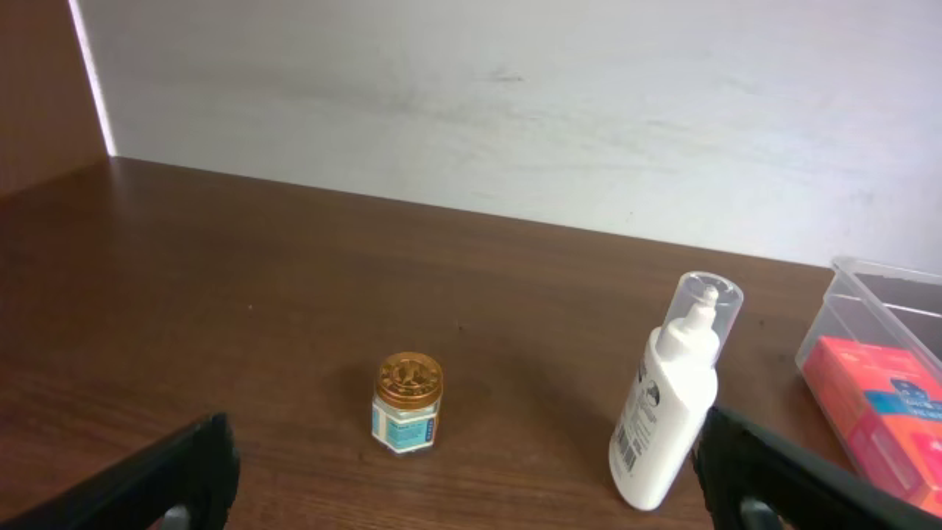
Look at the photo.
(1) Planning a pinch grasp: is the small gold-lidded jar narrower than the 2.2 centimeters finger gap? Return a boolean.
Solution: false
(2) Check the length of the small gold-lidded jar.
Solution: roughly 6.0 centimeters
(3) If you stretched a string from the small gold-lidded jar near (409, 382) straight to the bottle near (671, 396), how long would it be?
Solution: roughly 14.0 centimeters
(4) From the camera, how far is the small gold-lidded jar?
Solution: roughly 27.6 centimeters
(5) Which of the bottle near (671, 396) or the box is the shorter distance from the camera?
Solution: the bottle
